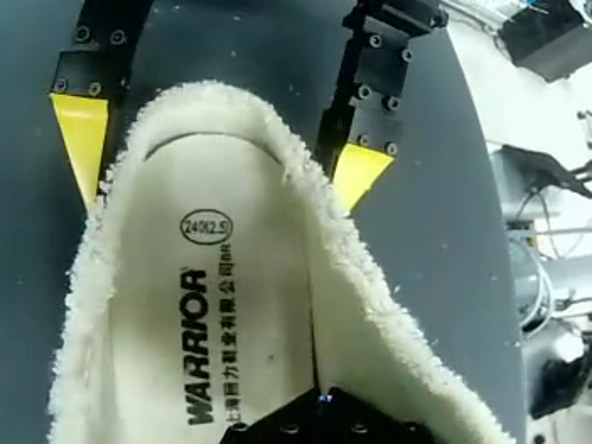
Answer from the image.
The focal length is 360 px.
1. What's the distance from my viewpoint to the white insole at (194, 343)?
Approximately 10.5 cm.
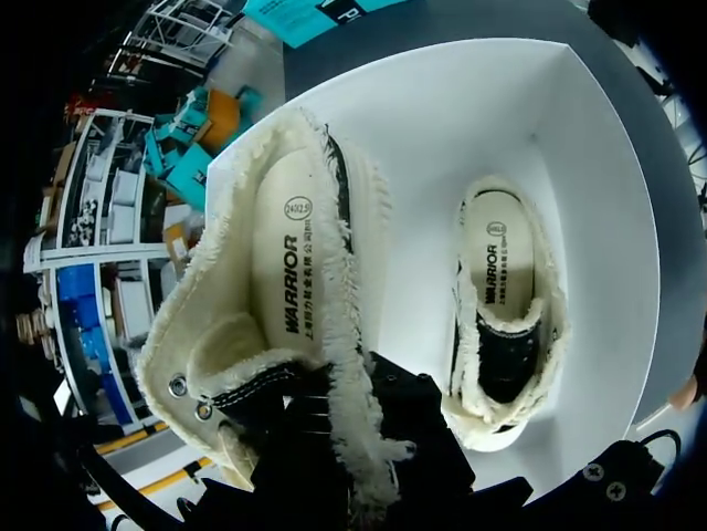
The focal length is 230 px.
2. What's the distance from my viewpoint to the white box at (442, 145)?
Approximately 20.4 cm.
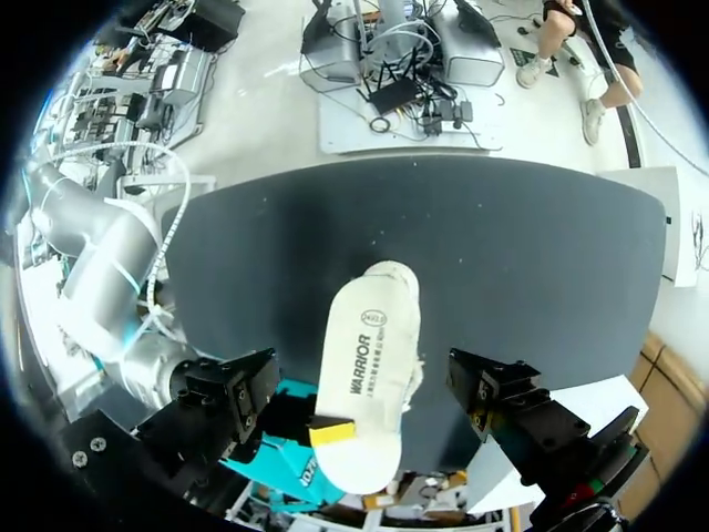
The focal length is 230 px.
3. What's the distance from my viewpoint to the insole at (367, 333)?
Approximately 16.0 cm.
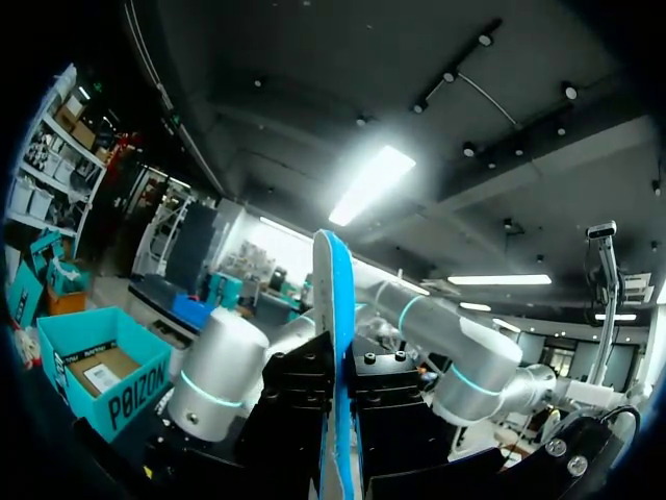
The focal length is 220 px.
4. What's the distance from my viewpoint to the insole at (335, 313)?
Approximately 10.9 cm.
